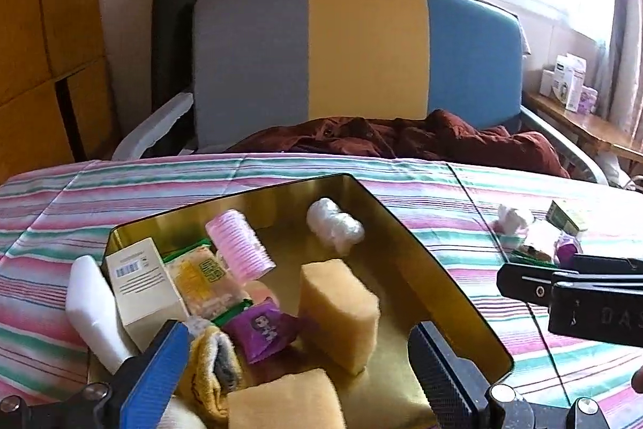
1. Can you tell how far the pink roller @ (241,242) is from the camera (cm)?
29 cm
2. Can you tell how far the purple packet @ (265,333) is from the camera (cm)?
23 cm
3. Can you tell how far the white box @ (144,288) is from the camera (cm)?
24 cm
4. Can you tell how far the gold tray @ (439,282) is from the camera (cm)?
25 cm
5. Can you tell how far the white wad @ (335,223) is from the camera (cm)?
32 cm
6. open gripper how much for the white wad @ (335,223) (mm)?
38 mm
